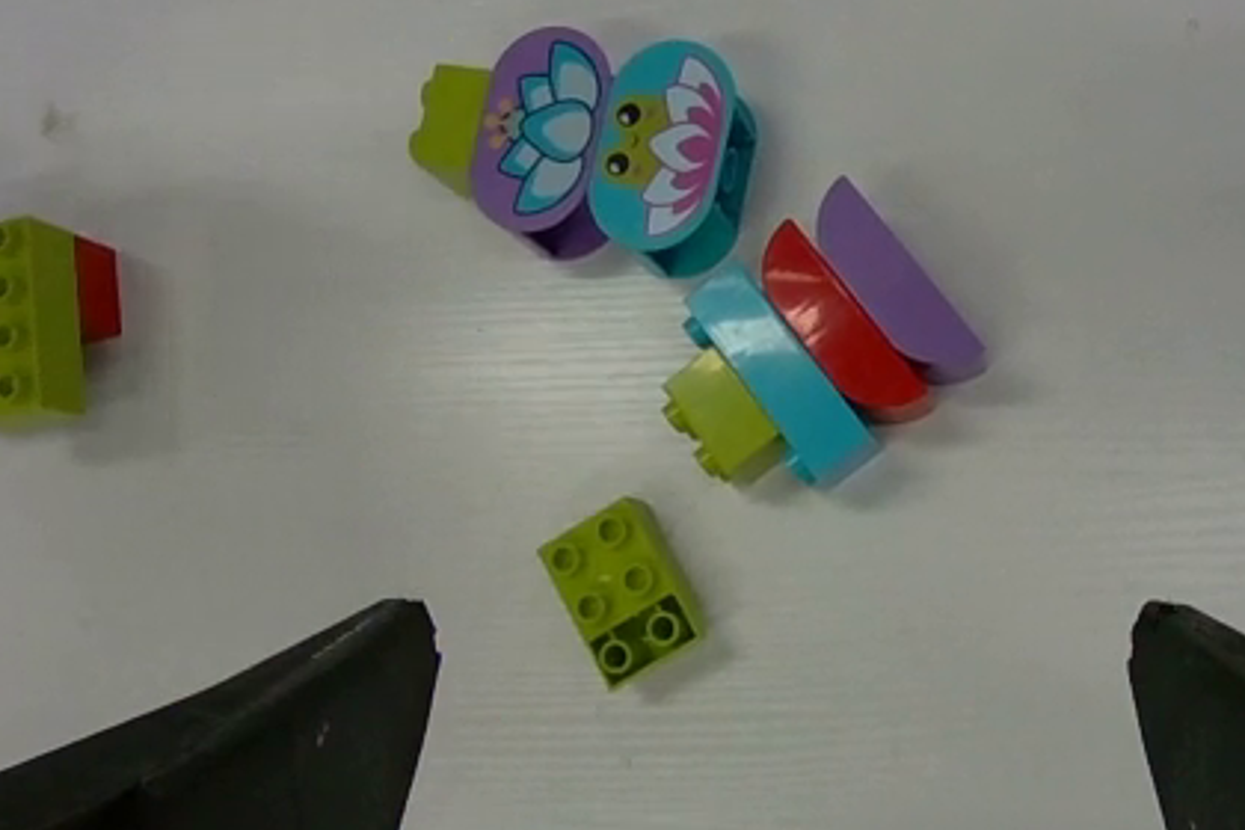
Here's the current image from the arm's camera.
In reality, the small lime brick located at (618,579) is 1.3 inches wide.
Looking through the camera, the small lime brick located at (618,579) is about 13.1 inches away.
